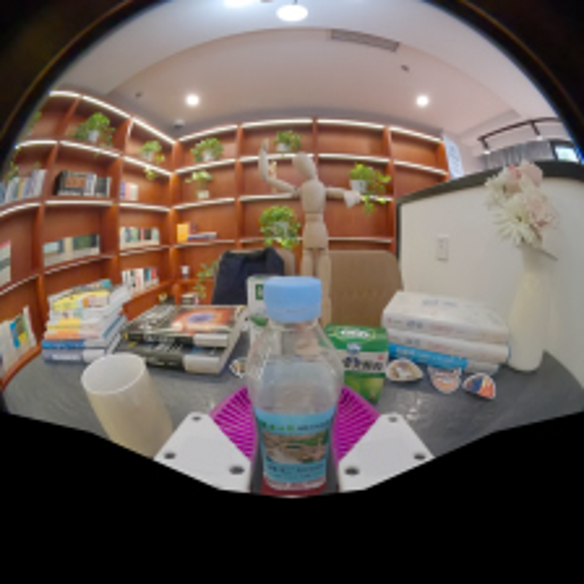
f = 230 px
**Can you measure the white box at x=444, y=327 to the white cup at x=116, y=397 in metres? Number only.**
0.411

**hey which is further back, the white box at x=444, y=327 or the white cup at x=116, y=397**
white box

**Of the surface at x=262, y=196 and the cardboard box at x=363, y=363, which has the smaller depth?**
cardboard box at x=363, y=363

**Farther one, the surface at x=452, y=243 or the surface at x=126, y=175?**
surface at x=126, y=175

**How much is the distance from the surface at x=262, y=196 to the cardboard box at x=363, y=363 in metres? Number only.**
2.188

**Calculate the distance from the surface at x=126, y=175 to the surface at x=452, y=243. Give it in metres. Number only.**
2.615

